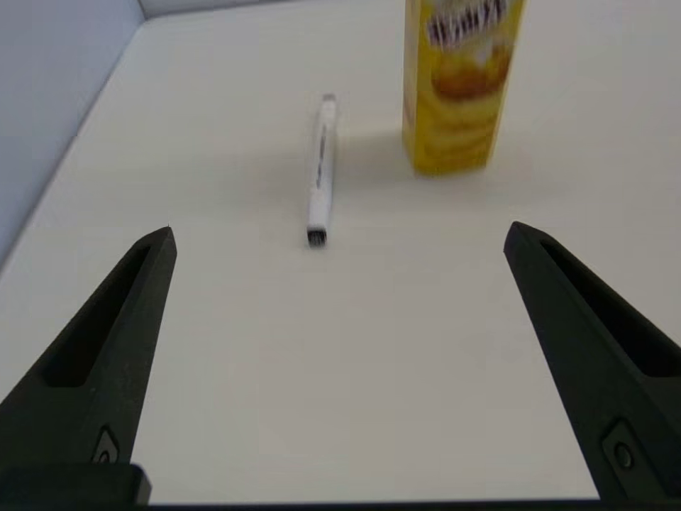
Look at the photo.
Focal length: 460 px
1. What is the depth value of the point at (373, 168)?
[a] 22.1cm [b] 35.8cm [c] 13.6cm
b
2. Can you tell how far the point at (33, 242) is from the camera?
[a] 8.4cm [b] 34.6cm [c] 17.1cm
b
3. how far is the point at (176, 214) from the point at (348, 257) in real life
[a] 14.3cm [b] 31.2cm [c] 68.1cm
a
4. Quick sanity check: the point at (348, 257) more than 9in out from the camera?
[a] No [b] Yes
b
